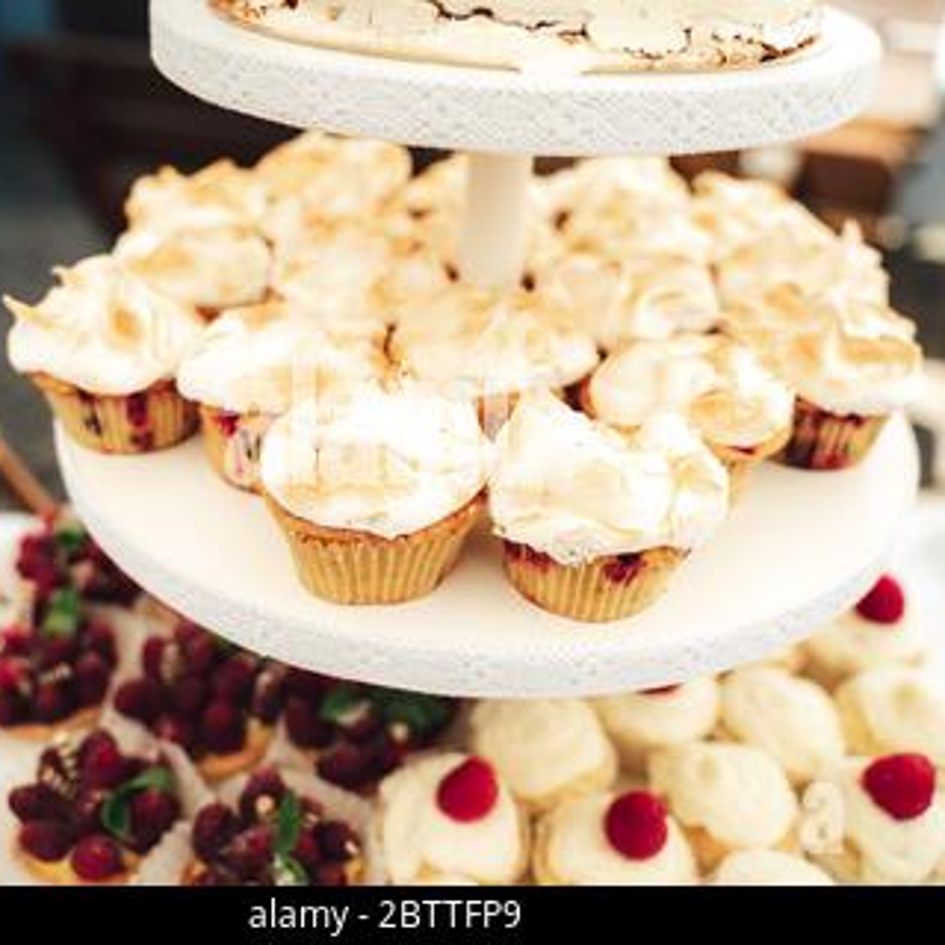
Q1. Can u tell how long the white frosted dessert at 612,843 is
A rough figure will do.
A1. 6 cm

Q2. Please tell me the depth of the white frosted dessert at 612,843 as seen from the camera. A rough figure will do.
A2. 65 cm

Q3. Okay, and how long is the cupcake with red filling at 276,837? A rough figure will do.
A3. 6 cm

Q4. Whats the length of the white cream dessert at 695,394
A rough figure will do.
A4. 7 cm

